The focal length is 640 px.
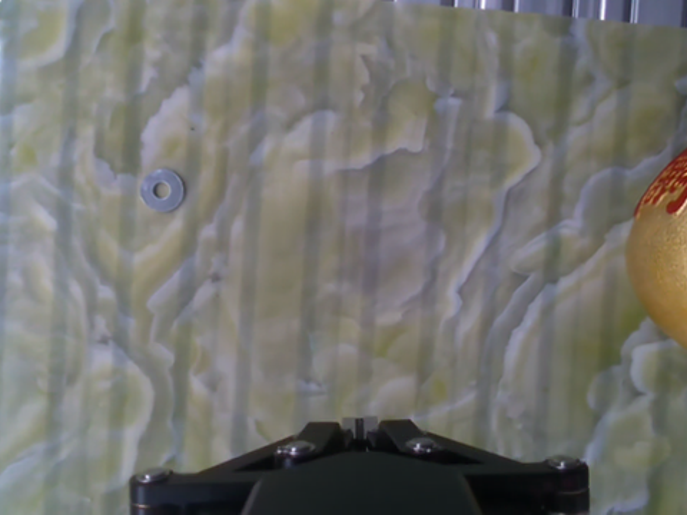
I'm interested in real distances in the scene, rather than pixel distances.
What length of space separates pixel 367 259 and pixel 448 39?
0.15 metres

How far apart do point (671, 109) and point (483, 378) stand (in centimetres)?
21.6

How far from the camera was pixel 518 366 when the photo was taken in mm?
426

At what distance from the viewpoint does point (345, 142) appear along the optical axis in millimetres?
421

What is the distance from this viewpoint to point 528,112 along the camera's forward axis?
419mm

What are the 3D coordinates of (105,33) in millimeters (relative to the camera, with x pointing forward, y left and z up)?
(420, 151, 143)

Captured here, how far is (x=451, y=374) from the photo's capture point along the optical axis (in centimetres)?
42.7

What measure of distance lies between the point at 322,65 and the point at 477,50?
3.98 inches

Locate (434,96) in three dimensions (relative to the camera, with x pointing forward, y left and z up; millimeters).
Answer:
(419, -59, 105)

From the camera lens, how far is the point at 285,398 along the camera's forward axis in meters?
0.43

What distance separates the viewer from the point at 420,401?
42.8 centimetres

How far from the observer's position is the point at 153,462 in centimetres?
43.2

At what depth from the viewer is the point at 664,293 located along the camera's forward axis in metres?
0.34

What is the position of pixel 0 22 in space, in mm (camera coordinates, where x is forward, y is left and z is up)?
(420, 217, 149)

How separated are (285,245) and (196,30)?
148 millimetres

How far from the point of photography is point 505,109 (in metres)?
0.42

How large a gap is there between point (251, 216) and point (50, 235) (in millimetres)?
128

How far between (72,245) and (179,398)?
121 mm
